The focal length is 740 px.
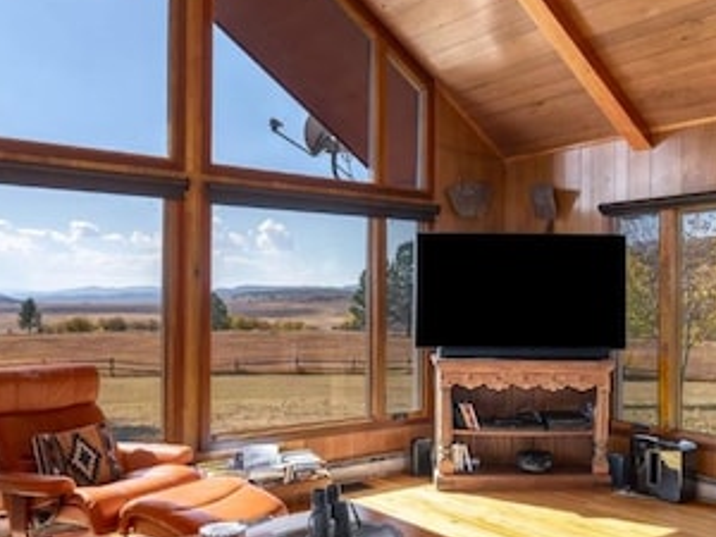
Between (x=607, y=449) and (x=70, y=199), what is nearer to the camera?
(x=70, y=199)

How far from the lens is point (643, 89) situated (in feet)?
16.2

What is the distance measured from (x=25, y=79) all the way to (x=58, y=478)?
234 cm

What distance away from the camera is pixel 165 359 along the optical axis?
15.3 feet

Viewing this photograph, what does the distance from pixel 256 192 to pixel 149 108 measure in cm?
85

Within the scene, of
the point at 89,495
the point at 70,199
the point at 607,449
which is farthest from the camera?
the point at 607,449

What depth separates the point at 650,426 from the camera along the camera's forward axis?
204 inches

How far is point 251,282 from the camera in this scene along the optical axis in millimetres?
5059

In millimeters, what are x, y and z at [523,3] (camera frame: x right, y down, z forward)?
(1005, -1602, 4530)

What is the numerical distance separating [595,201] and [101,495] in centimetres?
403

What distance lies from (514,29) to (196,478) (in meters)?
3.49

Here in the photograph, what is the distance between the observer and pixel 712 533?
407 centimetres

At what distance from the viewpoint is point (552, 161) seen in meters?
5.92

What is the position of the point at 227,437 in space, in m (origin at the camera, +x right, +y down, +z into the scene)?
(-0.85, 1.11, 4.86)

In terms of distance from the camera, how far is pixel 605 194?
18.1 feet

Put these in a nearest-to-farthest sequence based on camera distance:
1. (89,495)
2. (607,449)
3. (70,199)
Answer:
(89,495) < (70,199) < (607,449)

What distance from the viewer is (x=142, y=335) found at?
461 centimetres

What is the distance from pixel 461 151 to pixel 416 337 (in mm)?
1687

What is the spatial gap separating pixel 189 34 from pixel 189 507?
299cm

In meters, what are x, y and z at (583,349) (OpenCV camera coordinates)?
(1.58, 0.57, 5.18)

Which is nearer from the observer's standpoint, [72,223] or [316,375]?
[72,223]

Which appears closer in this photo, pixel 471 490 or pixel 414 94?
pixel 471 490

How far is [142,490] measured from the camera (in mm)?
3370
